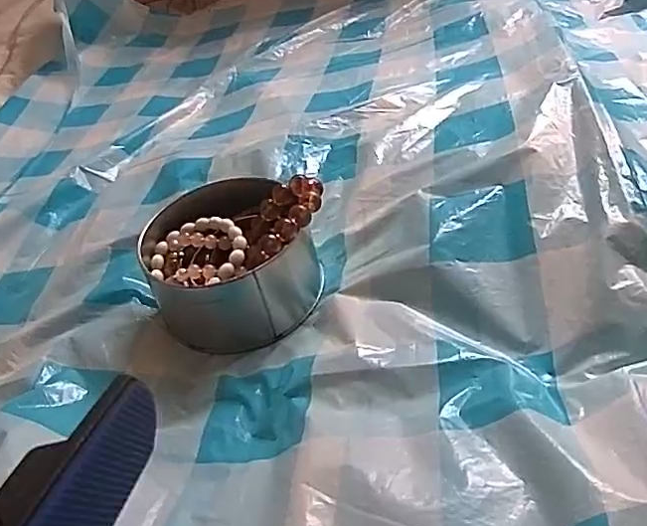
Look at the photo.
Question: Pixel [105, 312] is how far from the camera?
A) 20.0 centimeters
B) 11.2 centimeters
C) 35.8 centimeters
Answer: C

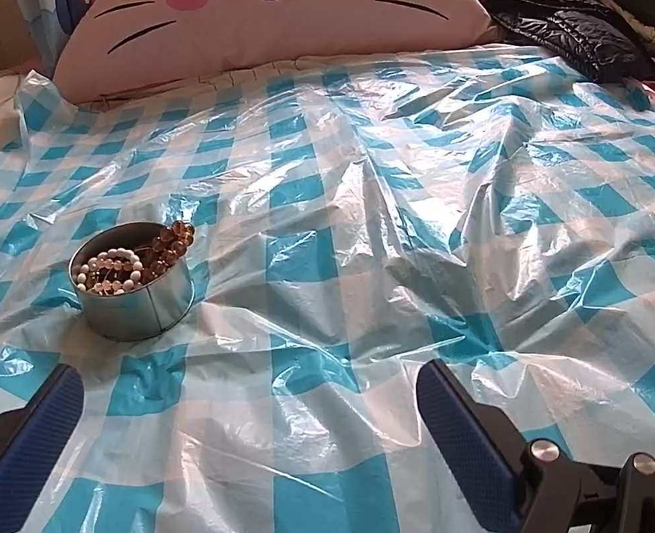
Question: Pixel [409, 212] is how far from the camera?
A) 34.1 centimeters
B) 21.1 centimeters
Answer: A

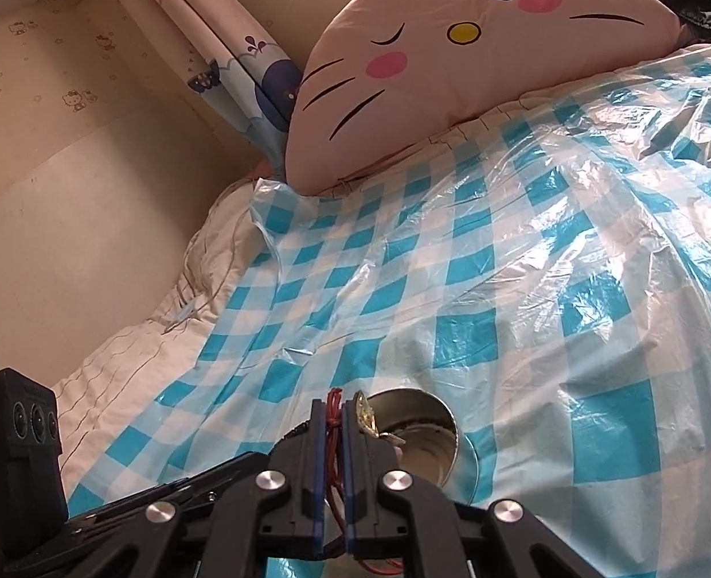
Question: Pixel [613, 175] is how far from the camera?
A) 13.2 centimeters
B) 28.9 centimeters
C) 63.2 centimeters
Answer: B

